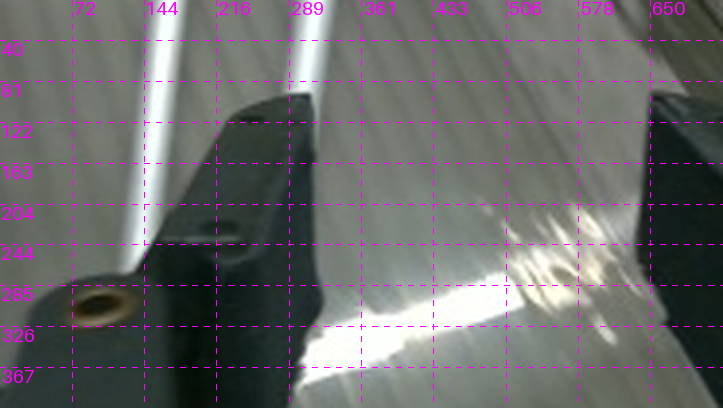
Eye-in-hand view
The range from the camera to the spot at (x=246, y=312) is 74 millimeters.
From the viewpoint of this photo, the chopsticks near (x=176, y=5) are 229 millimeters away.
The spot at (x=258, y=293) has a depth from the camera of 75 millimeters.
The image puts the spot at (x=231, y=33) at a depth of 232 millimeters.
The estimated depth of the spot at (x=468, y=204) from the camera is 219 millimeters.
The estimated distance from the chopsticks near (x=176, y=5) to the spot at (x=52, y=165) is 54 millimeters.
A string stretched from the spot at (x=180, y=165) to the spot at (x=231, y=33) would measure 43 millimeters.
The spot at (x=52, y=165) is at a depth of 210 millimeters.
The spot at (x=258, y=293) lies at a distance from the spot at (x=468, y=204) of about 148 millimeters.
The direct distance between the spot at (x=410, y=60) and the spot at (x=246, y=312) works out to 171 millimeters.
